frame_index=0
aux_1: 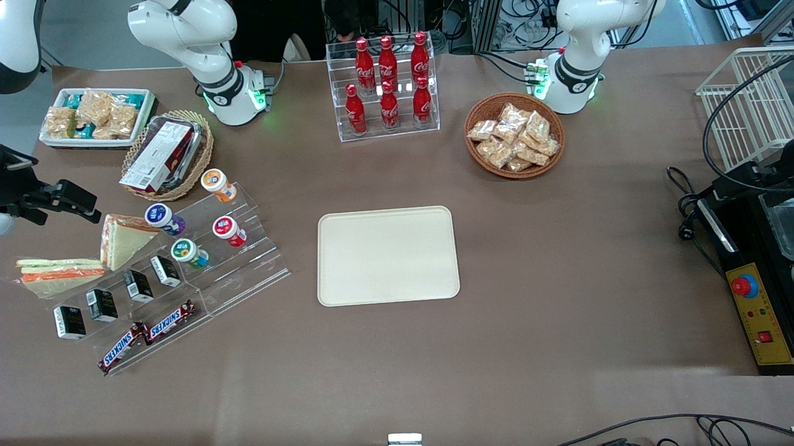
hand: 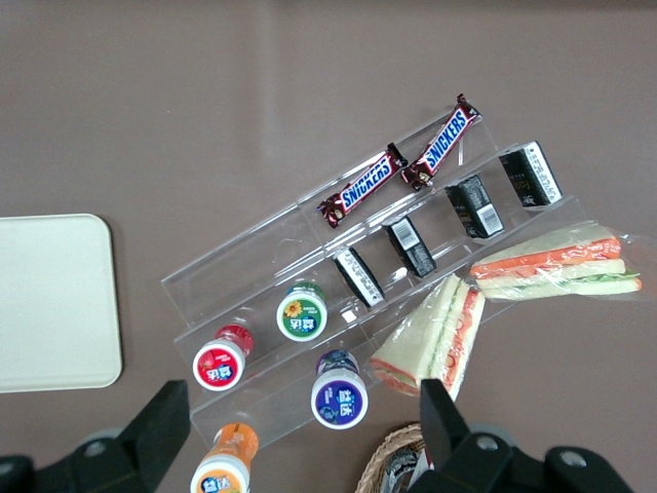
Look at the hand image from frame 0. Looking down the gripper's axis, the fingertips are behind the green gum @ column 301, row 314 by 278 millimeters.
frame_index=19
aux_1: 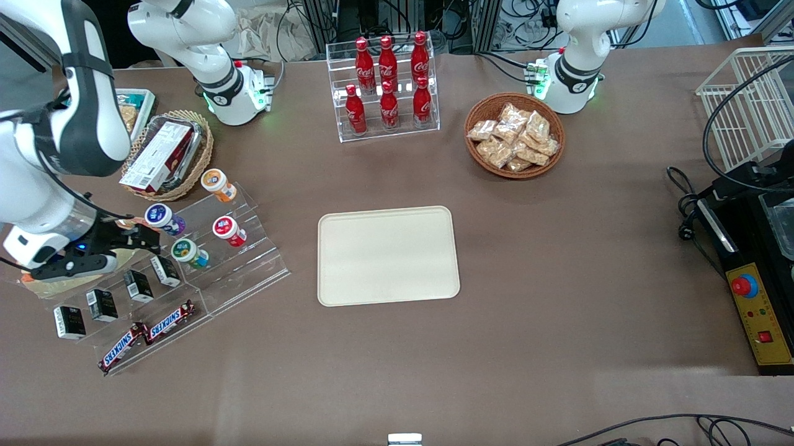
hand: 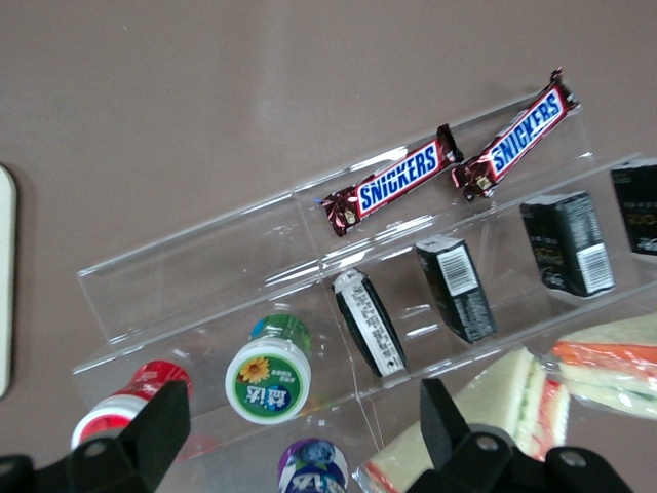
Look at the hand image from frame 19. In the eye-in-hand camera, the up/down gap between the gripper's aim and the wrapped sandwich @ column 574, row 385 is 56 millimeters down.
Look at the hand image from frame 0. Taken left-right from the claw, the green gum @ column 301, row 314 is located 27 millimeters left.
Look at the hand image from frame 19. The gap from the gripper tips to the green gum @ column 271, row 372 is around 109 millimeters.
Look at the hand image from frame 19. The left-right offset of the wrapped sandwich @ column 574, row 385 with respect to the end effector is 174 millimeters right.
